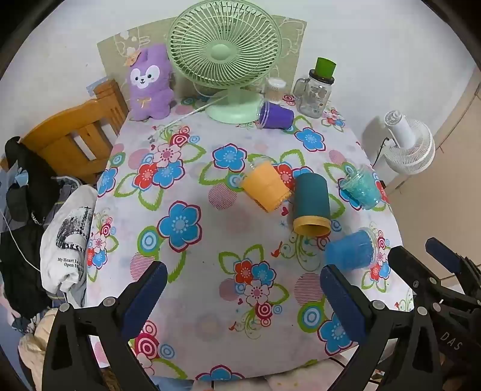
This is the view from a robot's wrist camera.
If the aim is to nudge the orange cup located at 266,189 so it ends up further from the turquoise glitter cup located at 361,189, should the gripper contact the orange cup located at 266,189 on its right or left side from the camera's perspective? Format: JSON
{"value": "right"}

Turn the image a quarter turn anticlockwise: which of the blue cup located at 350,251 or the purple plush toy is then nearer the right-hand edge? Format: JSON
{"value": "the blue cup"}

Suppose the purple plush toy and the orange cup located at 266,189 swapped positions. From the camera's view, which side of the orange cup located at 266,189 would the purple plush toy sit on, right or left? Format: JSON
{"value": "right"}

With y growing downward, would a filter keeping objects whose y is greater than the y of the green desk fan keep the blue cup located at 350,251? Format: JSON
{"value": "yes"}

To widen the gap between the purple plush toy and the turquoise glitter cup located at 361,189, which way in the picture should the purple plush toy be slid, right or left? Format: JSON
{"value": "left"}

Turn the image upside down: which of the turquoise glitter cup located at 361,189 or the green desk fan would now appear higher? Format: JSON
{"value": "the turquoise glitter cup"}

